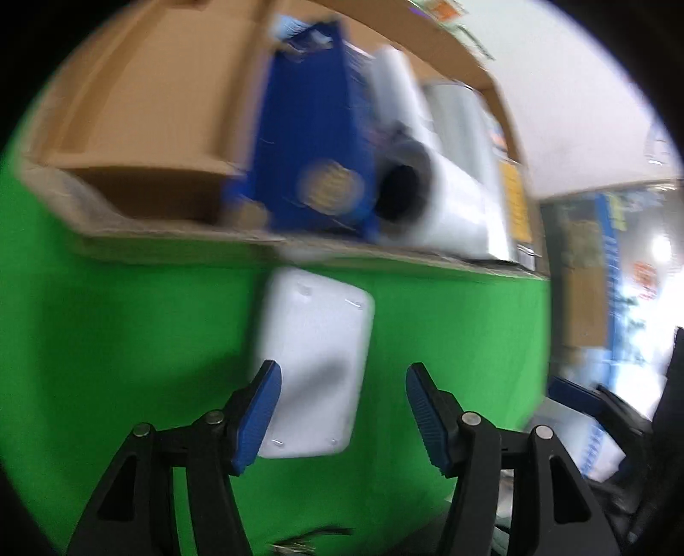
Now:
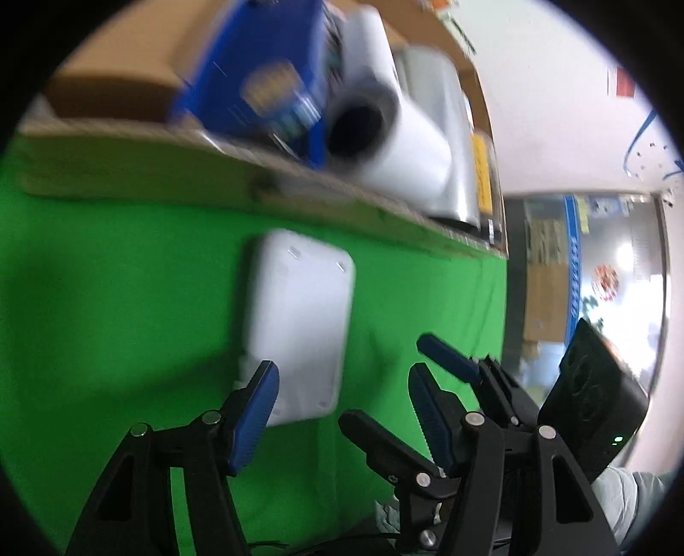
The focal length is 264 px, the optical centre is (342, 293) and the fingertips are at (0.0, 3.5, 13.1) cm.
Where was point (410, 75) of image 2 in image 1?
[436, 108]
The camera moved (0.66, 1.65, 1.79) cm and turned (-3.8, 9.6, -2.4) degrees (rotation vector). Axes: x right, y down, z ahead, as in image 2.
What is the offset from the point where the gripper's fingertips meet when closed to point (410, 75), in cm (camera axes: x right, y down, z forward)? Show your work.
In image 1: (436, 108)
Lens distortion: too large to triangulate
Depth by eye ≈ 13.6 cm
Right of the camera ≈ 4.8 cm
Down from the camera ≈ -15.6 cm
Offset = (right, down, depth) − fingertips = (4.8, -15.6, 13.6) − (0.0, 3.5, 13.1) = (4.8, -19.1, 0.5) cm
If I closed now, would that point be between the fingertips? no
